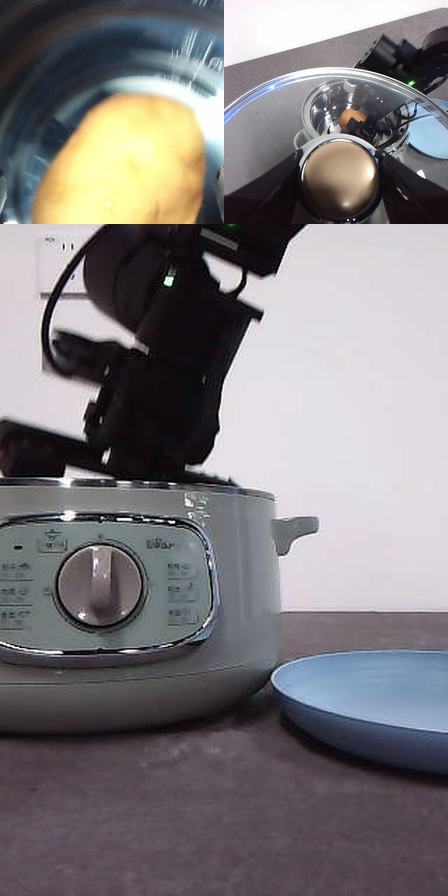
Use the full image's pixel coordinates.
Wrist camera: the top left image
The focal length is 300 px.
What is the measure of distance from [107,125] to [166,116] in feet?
0.068

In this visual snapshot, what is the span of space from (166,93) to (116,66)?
0.123 feet

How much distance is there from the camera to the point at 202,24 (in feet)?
0.524

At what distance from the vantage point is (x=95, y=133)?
104mm

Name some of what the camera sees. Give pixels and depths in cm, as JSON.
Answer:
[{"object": "potato", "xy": [119, 184], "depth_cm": 9.6}]

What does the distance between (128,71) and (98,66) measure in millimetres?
21

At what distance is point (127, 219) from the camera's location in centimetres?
9.3

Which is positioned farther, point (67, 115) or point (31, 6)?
point (67, 115)

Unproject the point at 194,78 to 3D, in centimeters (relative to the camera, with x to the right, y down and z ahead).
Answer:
(5.2, -2.1, 19.1)

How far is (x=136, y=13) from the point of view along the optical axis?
0.164 m

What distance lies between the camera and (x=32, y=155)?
0.622ft

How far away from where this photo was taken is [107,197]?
0.095 metres

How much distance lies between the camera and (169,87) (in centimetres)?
19.9

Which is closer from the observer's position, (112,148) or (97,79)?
(112,148)

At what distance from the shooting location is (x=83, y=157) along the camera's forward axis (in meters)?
0.102

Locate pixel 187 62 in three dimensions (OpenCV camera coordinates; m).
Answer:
(0.046, -0.030, 0.185)

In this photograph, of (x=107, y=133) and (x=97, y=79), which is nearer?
(x=107, y=133)

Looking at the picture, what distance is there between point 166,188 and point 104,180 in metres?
0.020
